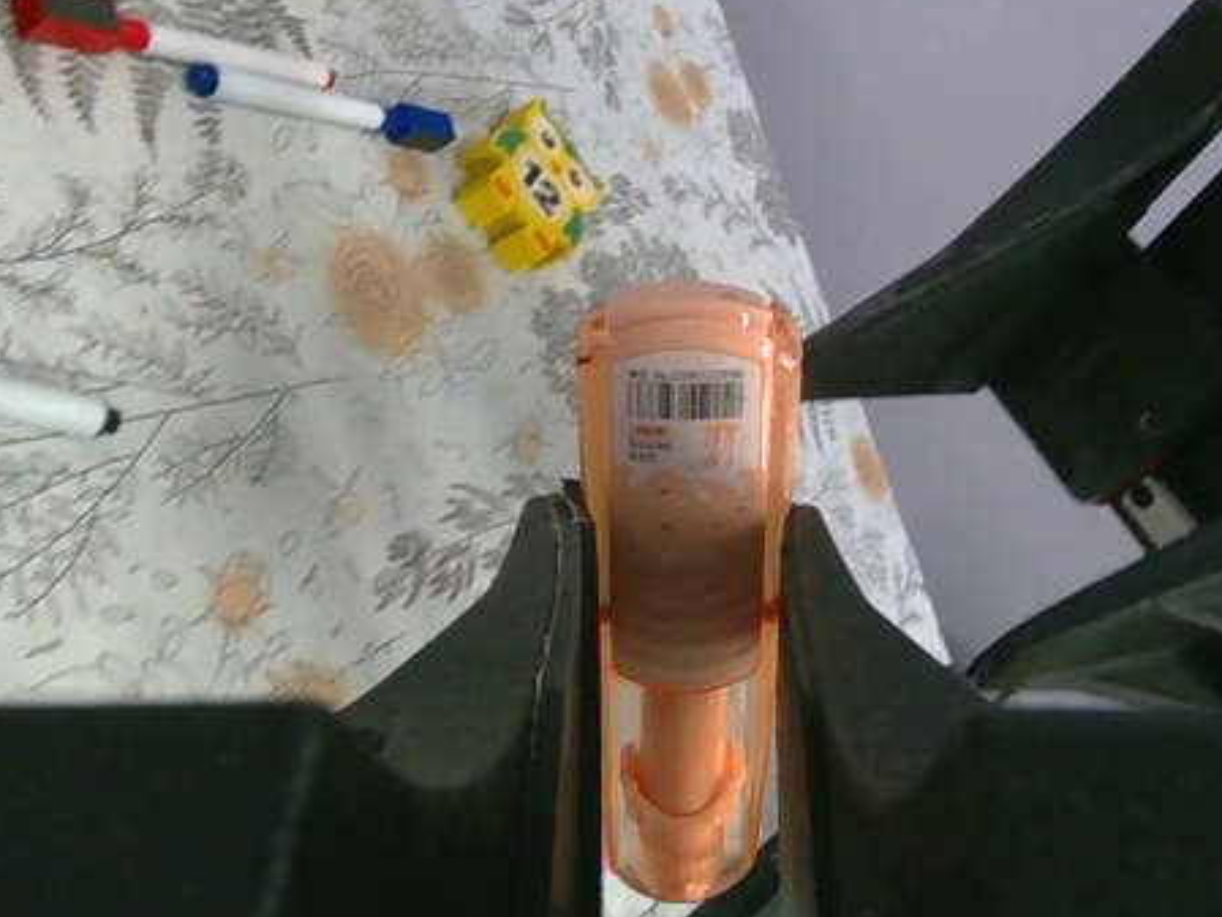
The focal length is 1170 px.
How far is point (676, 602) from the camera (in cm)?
13.9
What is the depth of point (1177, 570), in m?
0.197
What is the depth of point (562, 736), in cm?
7.5
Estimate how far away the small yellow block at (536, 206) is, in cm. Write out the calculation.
Real size: about 5.6 cm
Endpoints: (487, 132), (570, 257)
Size in pixels = sqrt((570 - 487)^2 + (257 - 132)^2) = 150 px
Depth = focal length * real size / size in pixels = 1170 * 5.6 / 150 = 43.7 cm
